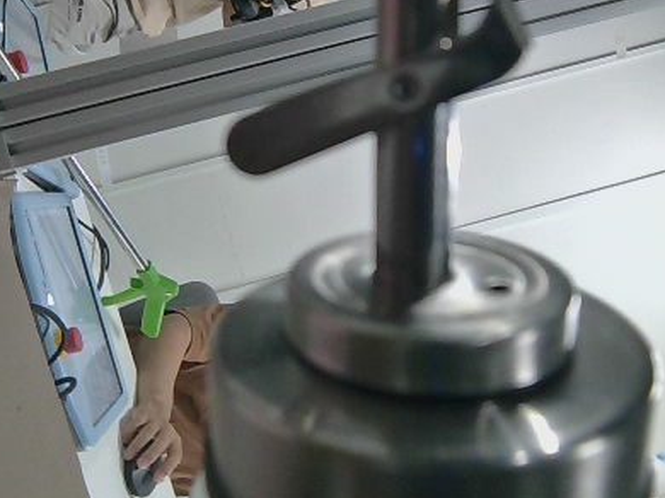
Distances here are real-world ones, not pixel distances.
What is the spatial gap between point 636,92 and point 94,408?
7.339 ft

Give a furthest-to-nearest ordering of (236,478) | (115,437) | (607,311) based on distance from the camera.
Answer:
(115,437), (607,311), (236,478)

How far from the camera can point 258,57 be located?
0.567 meters

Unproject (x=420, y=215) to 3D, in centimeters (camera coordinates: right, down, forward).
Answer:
(1.9, -0.7, 17.0)

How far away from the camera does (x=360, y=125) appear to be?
17.1cm

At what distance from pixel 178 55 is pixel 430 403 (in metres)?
0.456

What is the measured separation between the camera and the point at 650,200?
270.2 cm

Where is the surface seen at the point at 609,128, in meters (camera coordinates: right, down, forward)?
(0.931, -0.405, 2.636)

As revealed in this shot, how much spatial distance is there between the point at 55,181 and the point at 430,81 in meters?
0.942

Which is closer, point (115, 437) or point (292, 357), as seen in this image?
point (292, 357)

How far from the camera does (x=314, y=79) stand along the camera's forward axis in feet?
1.887

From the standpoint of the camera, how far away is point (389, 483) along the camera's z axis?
15.0 cm

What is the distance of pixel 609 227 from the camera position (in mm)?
2702

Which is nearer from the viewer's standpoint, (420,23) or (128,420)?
(420,23)

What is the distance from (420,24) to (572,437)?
0.292 feet

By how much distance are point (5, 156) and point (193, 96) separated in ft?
0.460

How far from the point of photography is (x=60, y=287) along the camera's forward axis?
947 mm

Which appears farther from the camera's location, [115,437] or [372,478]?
[115,437]

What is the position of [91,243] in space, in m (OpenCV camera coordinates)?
(-0.383, -0.010, 1.252)

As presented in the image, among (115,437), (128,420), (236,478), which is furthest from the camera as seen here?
(128,420)

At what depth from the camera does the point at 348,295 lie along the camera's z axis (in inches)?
6.86

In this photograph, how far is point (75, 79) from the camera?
1.832 ft
